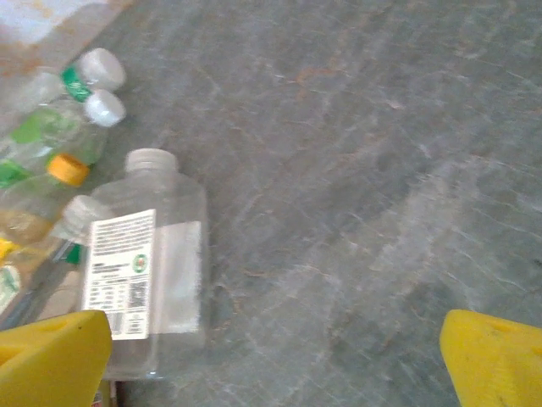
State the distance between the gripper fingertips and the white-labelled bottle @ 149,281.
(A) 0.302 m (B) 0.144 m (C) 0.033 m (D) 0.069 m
(B) 0.144 m
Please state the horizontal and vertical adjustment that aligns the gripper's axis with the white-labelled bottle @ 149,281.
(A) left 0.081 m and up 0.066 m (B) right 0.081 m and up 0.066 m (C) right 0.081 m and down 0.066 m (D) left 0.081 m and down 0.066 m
(D) left 0.081 m and down 0.066 m
